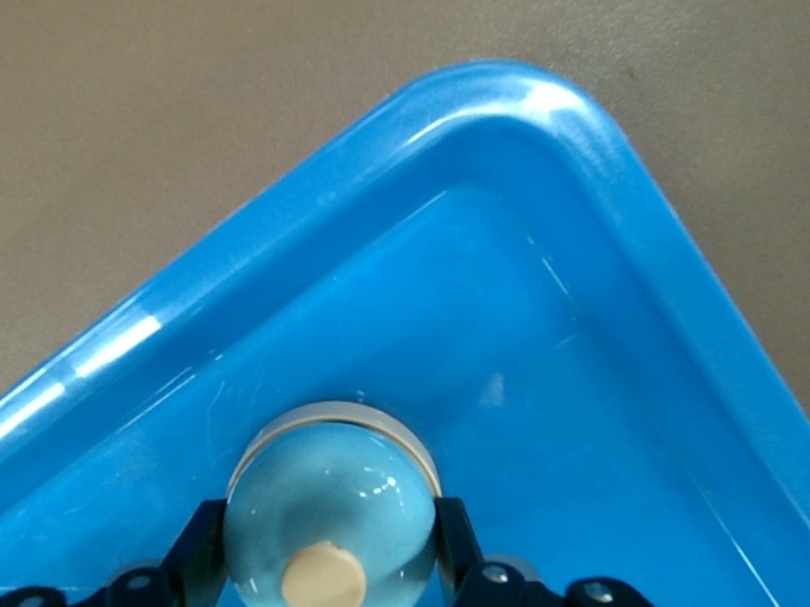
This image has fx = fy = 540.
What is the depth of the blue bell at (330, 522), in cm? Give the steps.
Real size ≈ 5.3 cm
Opposite edges: (225, 516), (433, 529)
Size in pixels = √((433 - 225)² + (529 - 516)²) = 208 px
Distance from the camera = focal length · real size / size in pixels = 540 · 5.3 / 208 = 13.8 cm
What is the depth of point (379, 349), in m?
0.16
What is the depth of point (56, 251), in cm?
16.1
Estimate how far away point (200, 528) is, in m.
0.14
